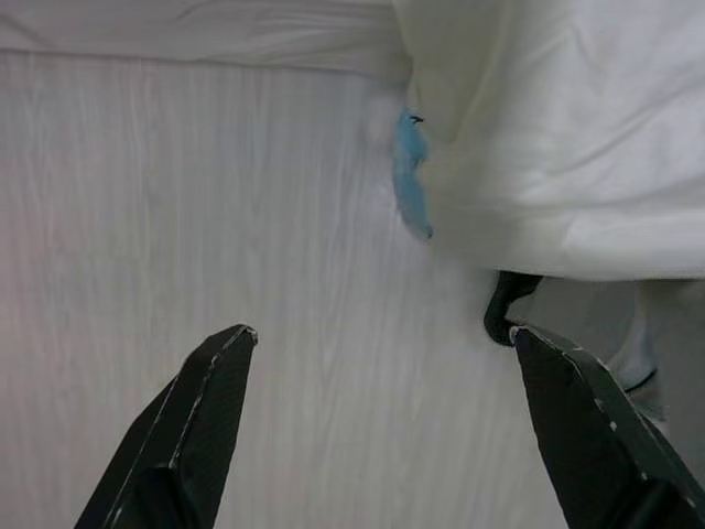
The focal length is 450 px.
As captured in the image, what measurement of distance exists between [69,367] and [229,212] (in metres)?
0.346

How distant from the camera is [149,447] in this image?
6.8 centimetres

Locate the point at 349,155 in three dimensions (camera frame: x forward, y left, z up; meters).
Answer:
(0.524, 0.008, 0.126)

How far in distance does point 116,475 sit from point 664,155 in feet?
0.483

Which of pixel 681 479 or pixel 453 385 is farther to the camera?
pixel 453 385

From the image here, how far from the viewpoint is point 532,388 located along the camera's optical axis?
0.103 m

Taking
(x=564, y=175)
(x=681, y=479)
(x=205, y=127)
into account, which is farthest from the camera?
(x=205, y=127)

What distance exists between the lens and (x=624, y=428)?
7.0 centimetres

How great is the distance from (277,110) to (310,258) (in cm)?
18.0

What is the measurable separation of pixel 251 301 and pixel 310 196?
16.0cm

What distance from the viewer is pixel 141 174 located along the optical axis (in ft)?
1.810

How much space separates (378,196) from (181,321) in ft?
1.026

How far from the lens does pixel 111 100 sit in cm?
52.6

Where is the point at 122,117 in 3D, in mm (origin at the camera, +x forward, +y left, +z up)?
(531, 278, 175)

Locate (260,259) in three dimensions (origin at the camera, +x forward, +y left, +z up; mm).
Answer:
(574, 122, 6)

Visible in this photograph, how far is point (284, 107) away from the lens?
1.670 ft

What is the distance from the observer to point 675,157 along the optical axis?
0.123 m

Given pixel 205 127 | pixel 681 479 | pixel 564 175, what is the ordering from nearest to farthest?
pixel 681 479 → pixel 564 175 → pixel 205 127

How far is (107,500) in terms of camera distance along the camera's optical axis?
6.4 centimetres

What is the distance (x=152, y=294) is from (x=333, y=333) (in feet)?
0.808

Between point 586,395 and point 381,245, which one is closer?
point 586,395

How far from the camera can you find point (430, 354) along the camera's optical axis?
1.961 ft
